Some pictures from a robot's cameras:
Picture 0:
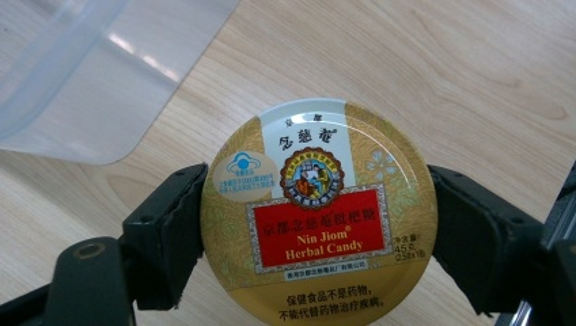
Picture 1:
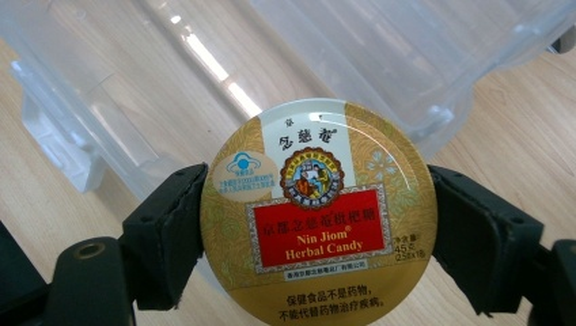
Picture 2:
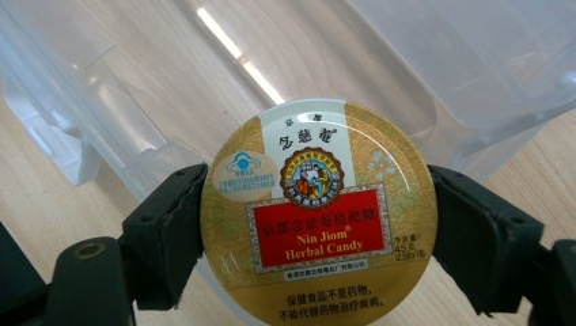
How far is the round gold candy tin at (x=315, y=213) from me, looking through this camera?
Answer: 0.078 m
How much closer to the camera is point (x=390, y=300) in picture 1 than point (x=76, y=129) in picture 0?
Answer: 0.116 m
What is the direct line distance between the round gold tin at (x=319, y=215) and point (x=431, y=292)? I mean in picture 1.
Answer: 0.234 m
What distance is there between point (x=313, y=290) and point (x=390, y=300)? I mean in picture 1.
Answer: 0.021 m
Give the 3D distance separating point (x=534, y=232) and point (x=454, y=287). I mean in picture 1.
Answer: 0.238 m
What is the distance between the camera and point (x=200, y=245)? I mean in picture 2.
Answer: 0.084 m
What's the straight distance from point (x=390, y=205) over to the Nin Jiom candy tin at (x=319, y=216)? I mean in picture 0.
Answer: 0.019 m
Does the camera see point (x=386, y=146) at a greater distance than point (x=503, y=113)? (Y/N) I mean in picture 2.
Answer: N
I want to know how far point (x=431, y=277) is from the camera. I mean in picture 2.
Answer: 0.217 m
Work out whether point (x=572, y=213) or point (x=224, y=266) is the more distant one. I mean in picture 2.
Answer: point (x=572, y=213)
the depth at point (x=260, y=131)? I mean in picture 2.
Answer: 0.078 m
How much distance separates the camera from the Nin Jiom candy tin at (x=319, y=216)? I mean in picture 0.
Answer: 0.077 m
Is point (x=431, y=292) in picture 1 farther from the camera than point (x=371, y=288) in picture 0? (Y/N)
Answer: Y
